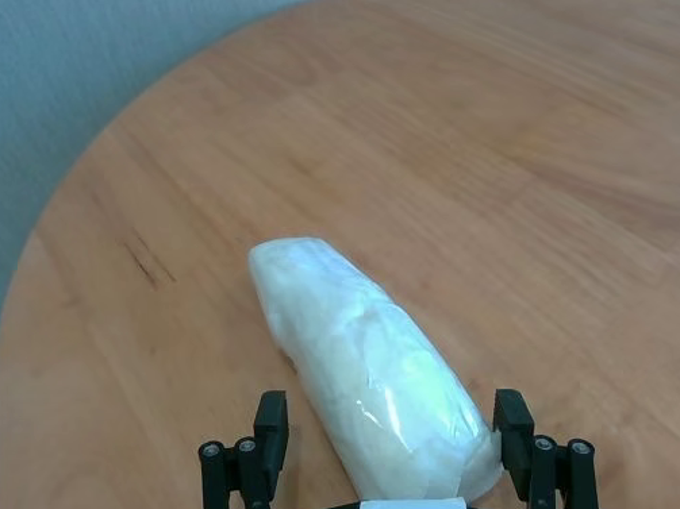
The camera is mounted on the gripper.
[request] From where this photo was taken, how far away is the round wooden table at (x=540, y=128)? (in cm)
[reply] 31.4 centimetres
[request] How far is the round wooden table at (x=540, y=128) located from the surface at (x=448, y=178)? (in cm)
[reply] 7.2 centimetres
[request] Relative to the surface at (x=352, y=496), how far back does the surface at (x=376, y=164) sit? (in cm)
[reply] 11.9 centimetres
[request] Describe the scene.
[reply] A pale, glossy, elongated bundle lies on a wooden table with a curved edge. Two black gripper fingers reach in from the bottom, one on each side of it. A plain blue-grey surface shows beyond the table at the upper left.
[request] How far into the scene is the surface at (x=353, y=438), counting from the camera? (in cm)
[reply] 17.1 centimetres
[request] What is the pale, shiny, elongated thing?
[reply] A bundle in a glossy, whitish wrapping
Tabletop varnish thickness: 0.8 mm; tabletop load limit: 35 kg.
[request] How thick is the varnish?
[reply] The tabletop varnish is 0.8 mm thick.
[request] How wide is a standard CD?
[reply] A standard CD is 12 cm in diameter.
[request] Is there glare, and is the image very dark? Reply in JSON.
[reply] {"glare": true, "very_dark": false}
